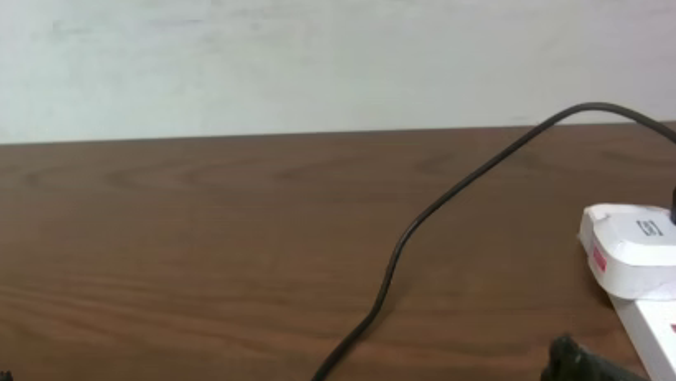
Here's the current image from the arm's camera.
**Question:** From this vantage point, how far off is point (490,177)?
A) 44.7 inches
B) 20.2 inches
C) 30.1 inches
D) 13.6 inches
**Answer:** B

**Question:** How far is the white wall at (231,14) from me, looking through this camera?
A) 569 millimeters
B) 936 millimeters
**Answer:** A

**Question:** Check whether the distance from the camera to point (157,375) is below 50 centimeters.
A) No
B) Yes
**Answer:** B

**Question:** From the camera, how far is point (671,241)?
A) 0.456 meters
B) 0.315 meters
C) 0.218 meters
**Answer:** B

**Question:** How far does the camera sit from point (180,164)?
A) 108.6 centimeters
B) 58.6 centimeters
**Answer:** B

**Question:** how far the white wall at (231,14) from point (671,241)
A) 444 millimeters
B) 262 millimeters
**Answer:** A

